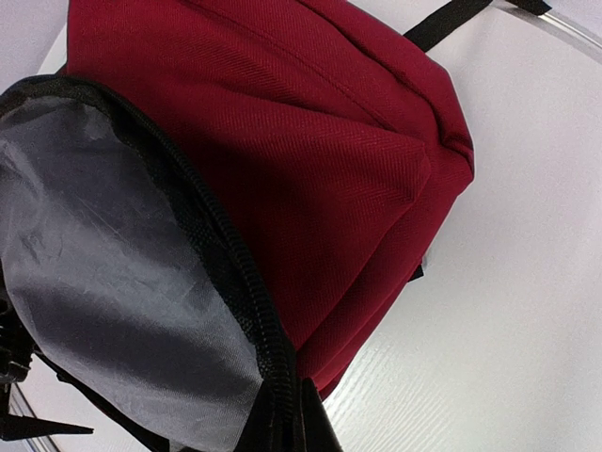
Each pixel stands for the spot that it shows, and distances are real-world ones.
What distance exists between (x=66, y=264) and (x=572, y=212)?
30.1 cm

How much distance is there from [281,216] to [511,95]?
7.81 inches

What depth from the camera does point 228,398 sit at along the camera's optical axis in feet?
0.34

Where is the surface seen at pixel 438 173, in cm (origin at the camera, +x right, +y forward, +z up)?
(7.3, 15.2, 2.7)

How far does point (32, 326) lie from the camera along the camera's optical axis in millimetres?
126

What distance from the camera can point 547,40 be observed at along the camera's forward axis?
0.17 metres

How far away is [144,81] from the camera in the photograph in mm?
125

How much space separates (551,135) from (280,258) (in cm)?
21.1

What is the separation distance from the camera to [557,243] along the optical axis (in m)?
0.17

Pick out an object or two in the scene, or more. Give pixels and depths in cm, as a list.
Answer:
- black strap (451, 18): 20.2 cm

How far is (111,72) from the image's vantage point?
0.13 metres

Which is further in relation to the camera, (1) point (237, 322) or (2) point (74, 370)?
(2) point (74, 370)

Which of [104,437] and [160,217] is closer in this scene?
[160,217]

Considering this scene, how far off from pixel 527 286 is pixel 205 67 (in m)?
0.22

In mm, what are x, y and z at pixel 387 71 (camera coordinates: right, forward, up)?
(44, 138, 74)

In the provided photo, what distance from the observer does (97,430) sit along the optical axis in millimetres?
281

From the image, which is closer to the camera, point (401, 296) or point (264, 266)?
point (264, 266)

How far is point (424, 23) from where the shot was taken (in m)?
0.21
